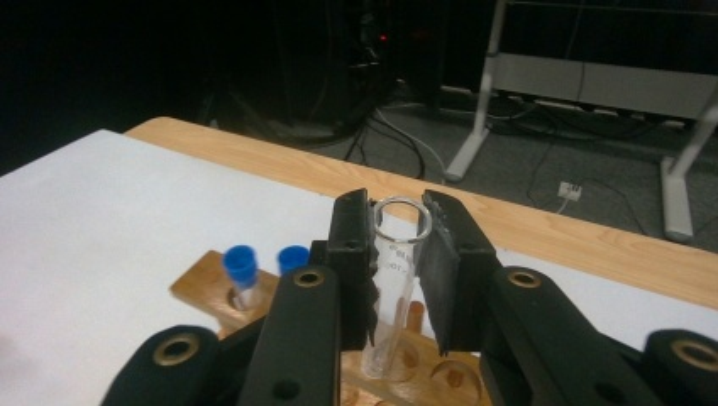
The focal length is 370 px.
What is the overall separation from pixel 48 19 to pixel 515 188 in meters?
1.534

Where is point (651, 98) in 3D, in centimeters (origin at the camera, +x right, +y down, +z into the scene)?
(106.3, -37.9, 132.0)

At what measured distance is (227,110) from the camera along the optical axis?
1.558 metres

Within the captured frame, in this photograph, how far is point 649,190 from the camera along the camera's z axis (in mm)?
1380

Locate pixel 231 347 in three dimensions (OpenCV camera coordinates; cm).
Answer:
(-2.2, 2.5, 6.3)

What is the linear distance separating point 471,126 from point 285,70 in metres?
0.928

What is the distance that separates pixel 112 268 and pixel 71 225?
0.320 feet

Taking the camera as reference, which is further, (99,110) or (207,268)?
(99,110)

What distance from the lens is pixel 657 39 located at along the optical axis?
1.421 m

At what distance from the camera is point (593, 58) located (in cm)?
153.8

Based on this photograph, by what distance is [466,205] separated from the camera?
42.0cm

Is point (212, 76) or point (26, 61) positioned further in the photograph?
point (212, 76)

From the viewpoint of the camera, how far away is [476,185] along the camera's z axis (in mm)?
1437

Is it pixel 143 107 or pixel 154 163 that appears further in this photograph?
pixel 143 107

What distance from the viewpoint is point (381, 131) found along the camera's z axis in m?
1.812

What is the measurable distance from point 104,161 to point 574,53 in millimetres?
1754

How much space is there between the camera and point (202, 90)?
150.3 cm

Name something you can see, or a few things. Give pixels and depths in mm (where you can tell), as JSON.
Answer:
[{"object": "wooden rack", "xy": [210, 293], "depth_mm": 210}, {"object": "uncapped clear tube", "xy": [390, 286]}]
